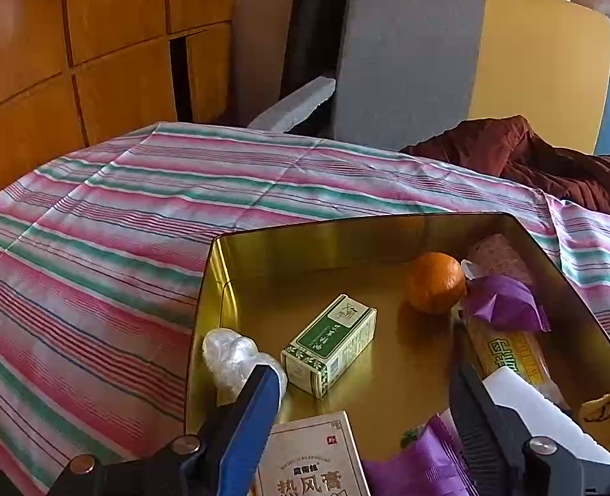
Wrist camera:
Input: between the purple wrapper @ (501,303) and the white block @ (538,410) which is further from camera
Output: the purple wrapper
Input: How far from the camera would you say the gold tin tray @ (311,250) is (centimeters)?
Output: approximately 32.6 centimetres
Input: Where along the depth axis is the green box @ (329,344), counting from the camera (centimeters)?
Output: approximately 23.7 centimetres
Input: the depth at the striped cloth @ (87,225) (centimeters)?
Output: approximately 43.2 centimetres
